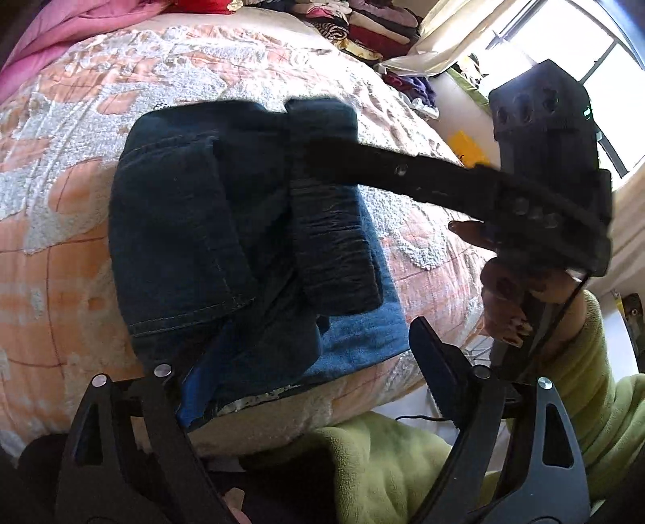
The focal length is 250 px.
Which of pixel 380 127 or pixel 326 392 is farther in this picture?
pixel 380 127

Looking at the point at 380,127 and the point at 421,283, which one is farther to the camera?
the point at 380,127

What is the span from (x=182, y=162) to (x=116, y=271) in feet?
0.205

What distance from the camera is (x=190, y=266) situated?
0.100 meters

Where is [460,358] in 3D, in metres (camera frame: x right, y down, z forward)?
(0.051, 0.037, 0.075)

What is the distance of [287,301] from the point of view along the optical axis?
0.117 m

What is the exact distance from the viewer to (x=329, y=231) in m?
0.114

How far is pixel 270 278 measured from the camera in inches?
4.55

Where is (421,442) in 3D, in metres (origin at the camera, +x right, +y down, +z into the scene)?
(0.139, 0.259, 0.254)

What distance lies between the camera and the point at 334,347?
5.91 inches

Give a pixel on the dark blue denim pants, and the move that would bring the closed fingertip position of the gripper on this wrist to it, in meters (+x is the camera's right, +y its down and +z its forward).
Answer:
[190,242], offset (-0.059, -0.041, -0.030)

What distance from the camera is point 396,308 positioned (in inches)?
7.32

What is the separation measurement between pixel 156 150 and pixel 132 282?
2.74 inches

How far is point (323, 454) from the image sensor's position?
0.139 m

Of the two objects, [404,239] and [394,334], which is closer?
[394,334]

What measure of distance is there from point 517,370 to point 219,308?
190mm

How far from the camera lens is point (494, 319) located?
0.426 ft

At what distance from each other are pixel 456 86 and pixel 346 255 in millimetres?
1972
